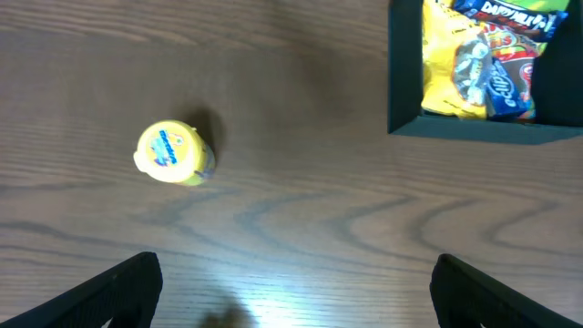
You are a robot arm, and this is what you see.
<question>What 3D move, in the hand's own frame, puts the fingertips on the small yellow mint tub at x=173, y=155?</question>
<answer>Left by 0.105 m, down by 0.035 m, forward by 0.166 m.</answer>
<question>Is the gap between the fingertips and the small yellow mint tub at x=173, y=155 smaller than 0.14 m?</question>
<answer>No.</answer>
